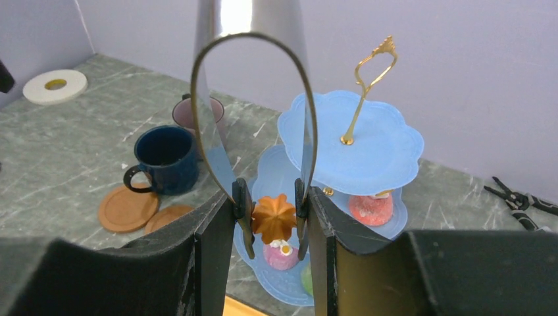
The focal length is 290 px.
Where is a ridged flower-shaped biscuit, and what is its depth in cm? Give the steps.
Pixel: (274, 218)
Edge pixels: (252, 222), (294, 215)
Apparent size = sqrt((294 - 252)^2 + (222 - 215)^2) = 43 px
Real size: about 2.1 cm
Distance = focal length * real size / apparent size = 290 * 2.1 / 43 = 14.2 cm
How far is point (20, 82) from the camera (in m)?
0.629
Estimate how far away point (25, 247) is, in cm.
3.4
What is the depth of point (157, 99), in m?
0.647
